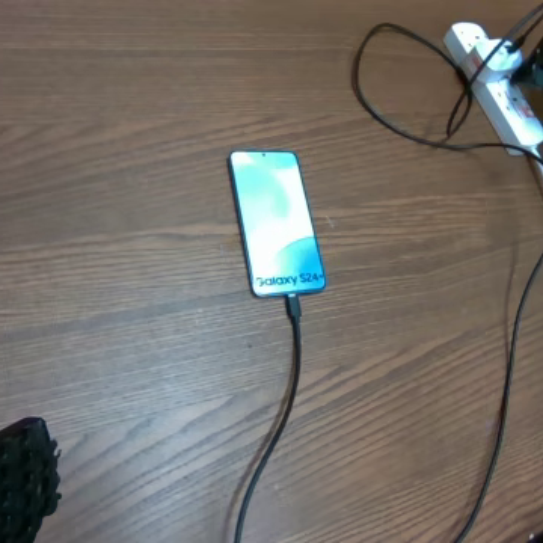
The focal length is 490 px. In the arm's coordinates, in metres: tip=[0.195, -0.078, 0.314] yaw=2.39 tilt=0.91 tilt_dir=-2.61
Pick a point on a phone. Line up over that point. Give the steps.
Phone: pixel (284, 261)
Going straight down, the gripper lands at: (146, 471)
Error right in the picture ~ 0.106 m
Error up in the picture ~ 0.191 m
Picture right, in the arm's axes = (cos(yaw), sin(yaw)) = (cos(2.39), sin(2.39)) = (-0.731, 0.683)
Picture up, in the arm's axes = (-sin(yaw), cos(yaw)) = (-0.683, -0.731)
Move = error right * picture right + error up * picture up = 0.106 * (-0.731, 0.683) + 0.191 * (-0.683, -0.731) = (-0.208, -0.067) m
Target = tip + move = (0.195, -0.078) + (-0.208, -0.067) = (-0.013, -0.145) m
Distance to move = sqrt((-0.208)**2 + (-0.067)**2) = 0.219 m
Already lined up (within 0.02 m)? 0.219 >= 0.02, so no
